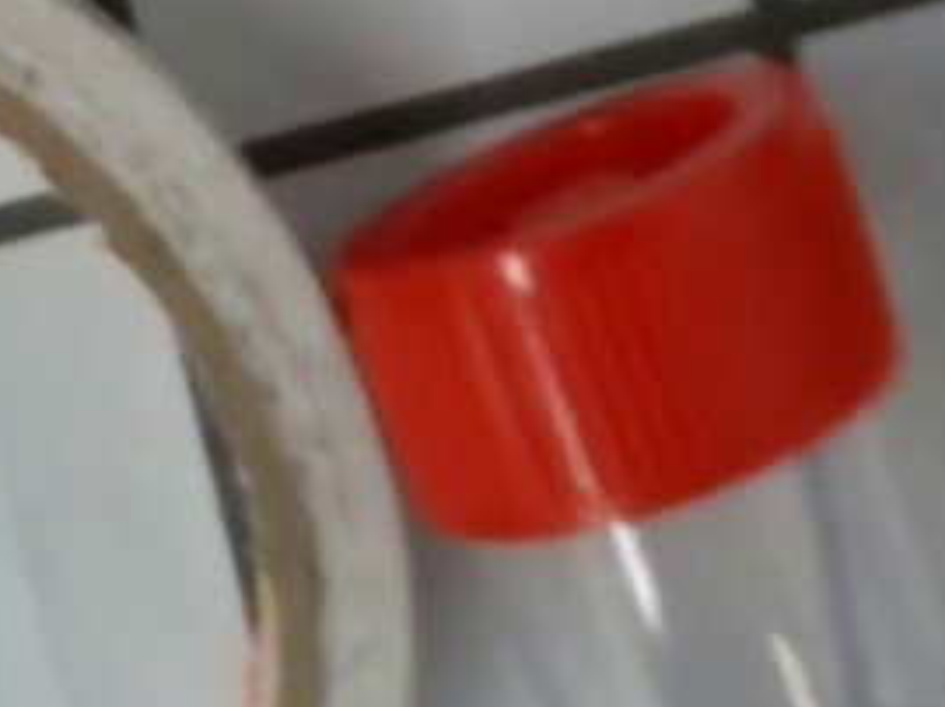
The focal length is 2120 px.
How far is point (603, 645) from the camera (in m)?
0.147
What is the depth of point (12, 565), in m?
0.145
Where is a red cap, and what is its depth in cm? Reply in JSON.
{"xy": [624, 309], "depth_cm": 11.2}
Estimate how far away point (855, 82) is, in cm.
13.5
